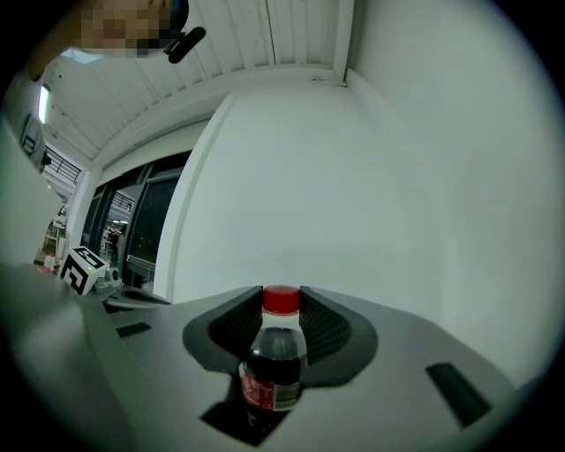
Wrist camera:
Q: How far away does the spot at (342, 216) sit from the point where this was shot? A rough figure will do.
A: About 44 centimetres.
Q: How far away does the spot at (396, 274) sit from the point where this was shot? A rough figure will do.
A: About 35 centimetres.
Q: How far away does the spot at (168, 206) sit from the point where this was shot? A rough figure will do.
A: About 87 centimetres.
